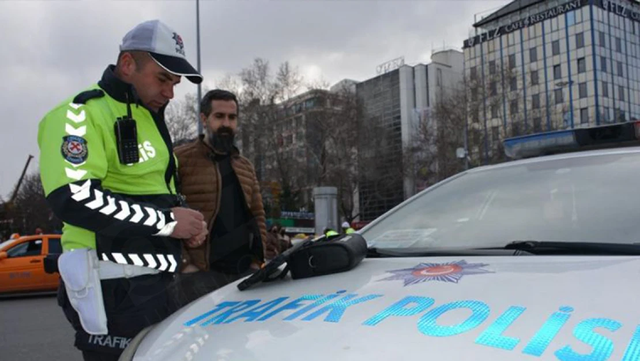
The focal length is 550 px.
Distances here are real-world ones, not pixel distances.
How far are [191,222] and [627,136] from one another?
2013 millimetres

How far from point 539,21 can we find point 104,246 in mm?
48368

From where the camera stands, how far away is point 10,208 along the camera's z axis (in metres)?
47.8

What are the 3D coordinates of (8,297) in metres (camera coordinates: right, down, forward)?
(-6.44, 2.41, 11.49)

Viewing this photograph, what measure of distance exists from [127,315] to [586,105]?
4994 centimetres

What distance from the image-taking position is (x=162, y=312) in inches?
80.0

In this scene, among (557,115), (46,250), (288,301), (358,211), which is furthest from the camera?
(358,211)

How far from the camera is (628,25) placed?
2019 cm

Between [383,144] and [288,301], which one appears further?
[383,144]

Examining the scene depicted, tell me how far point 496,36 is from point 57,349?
48981 millimetres

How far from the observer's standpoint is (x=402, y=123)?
62.7 m

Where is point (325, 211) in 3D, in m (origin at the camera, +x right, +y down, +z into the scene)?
(0.17, 0.97, 17.66)

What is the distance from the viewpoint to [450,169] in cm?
3903

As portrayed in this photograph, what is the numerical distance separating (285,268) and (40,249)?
443 inches

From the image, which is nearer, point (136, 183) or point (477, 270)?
point (477, 270)

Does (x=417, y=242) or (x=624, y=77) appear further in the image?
(x=624, y=77)

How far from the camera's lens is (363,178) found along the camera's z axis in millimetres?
47375

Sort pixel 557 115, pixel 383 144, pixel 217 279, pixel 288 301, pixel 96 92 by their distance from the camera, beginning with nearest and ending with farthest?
pixel 288 301, pixel 96 92, pixel 217 279, pixel 557 115, pixel 383 144

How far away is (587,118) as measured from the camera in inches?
1828

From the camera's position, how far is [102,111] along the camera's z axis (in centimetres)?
195

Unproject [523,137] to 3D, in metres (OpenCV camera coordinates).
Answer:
(1.05, -0.22, 2.85)

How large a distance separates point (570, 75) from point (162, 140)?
50418 millimetres

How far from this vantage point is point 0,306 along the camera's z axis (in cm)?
1015
